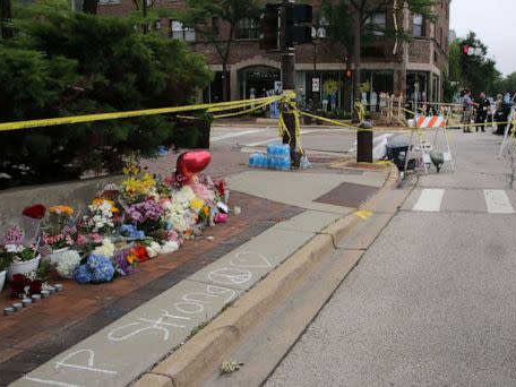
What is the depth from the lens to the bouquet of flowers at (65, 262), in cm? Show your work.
Opposite edges: (67, 249), (67, 278)
Actual span across the view ~ 23.3 cm
Apparent span = 278 - 249 = 29 px
Focal length ~ 620 px
Distance from the camera = focal length * actual span / apparent span = 620 * 23.3 / 29 = 498.1 cm
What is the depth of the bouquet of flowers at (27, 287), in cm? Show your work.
Opposite edges: (9, 284), (43, 284)
Actual span across the view ~ 24.3 cm
Apparent span = 43 - 9 = 34 px
Distance from the camera = focal length * actual span / apparent span = 620 * 24.3 / 34 = 443.1 cm
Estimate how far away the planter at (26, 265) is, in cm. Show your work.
Opposite edges: (7, 271), (40, 260)
Actual span across the view ~ 26.1 cm
Apparent span = sqrt((40 - 7)**2 + (271 - 260)**2) = 35 px
Distance from the camera = focal length * actual span / apparent span = 620 * 26.1 / 35 = 462.3 cm
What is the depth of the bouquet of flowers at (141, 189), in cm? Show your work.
Opposite edges: (121, 188), (156, 188)
Actual span across the view ~ 34.9 cm
Apparent span = 156 - 121 = 35 px
Distance from the camera = focal length * actual span / apparent span = 620 * 34.9 / 35 = 618.2 cm
